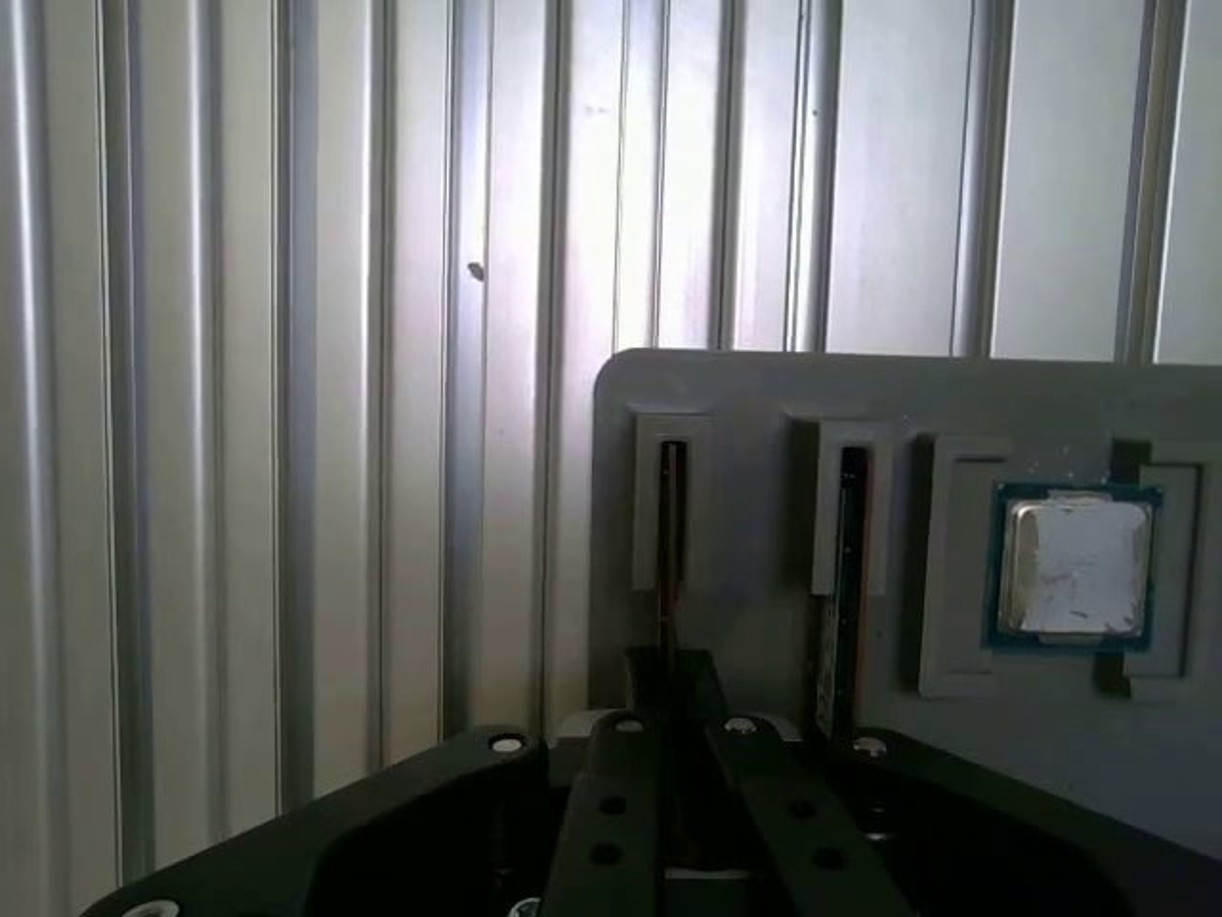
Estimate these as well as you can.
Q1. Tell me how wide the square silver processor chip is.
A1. 3.1 cm.

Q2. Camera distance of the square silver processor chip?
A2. 16.0 cm.

